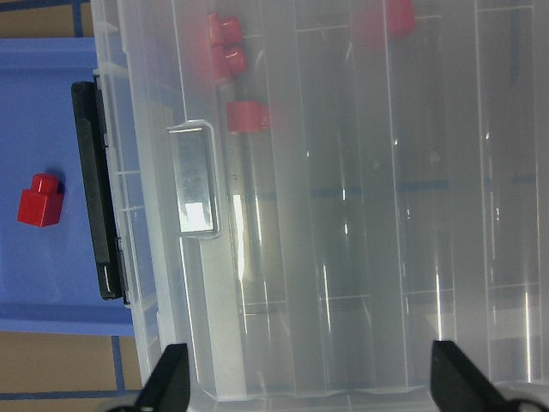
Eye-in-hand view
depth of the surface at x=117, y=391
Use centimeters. 49.9 centimeters
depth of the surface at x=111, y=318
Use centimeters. 47.1 centimeters
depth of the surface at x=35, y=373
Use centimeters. 50.2 centimeters
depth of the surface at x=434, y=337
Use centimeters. 28.3 centimeters
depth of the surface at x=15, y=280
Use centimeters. 48.6 centimeters
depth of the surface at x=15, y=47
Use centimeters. 44.0 centimeters
